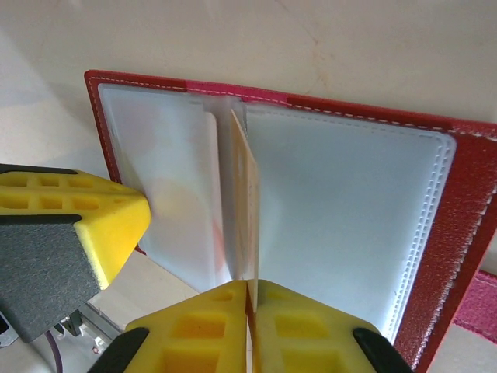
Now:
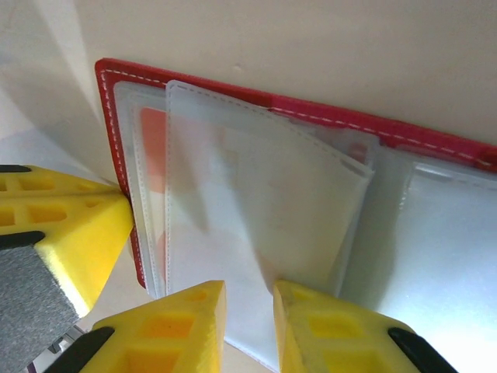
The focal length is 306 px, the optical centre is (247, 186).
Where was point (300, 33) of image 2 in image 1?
[190, 41]
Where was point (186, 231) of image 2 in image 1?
[150, 186]
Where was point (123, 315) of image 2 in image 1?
on the gripper
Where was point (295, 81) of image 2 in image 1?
[193, 71]
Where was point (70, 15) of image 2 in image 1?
[77, 46]
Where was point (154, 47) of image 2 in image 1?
[122, 60]
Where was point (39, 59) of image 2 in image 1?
[61, 77]
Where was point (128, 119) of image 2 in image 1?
[110, 108]
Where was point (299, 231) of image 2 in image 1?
[207, 169]
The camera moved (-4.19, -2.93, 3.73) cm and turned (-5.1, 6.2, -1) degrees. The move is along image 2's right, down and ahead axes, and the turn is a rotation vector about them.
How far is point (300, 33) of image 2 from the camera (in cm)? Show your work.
In image 1: (190, 41)
Lens distortion: small
Corrected for the turn = (190, 41) rotated by (5.1, -6.2, 1) degrees = (154, 0)
Parallax in x = 154 - 300 = -146 px
Pixels from centre = 154 - 247 = -93 px
Depth = (focal length * move right - pixels from centre * move ahead) / parallax = (306 * (-4.19) - (-93) * 3.73) / (-146) = (-1282.14 - (-346.89)) / (-146) = -935.25 / (-146) = 6.4 cm
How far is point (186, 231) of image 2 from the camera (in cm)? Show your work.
In image 1: (150, 186)
Lens distortion: small
Corrected for the turn = (150, 186) rotated by (5.1, -6.2, 1) degrees = (112, 156)
Parallax in y = 156 - 231 = -75 px
Pixels from centre = 156 - 186 = -30 px
Depth = (focal length * move down - pixels from centre * move ahead) / parallax = (306 * (-2.93) - (-30) * 3.73) / (-75) = (-896.58 - (-111.9)) / (-75) = -784.68 / (-75) = 10.5 cm
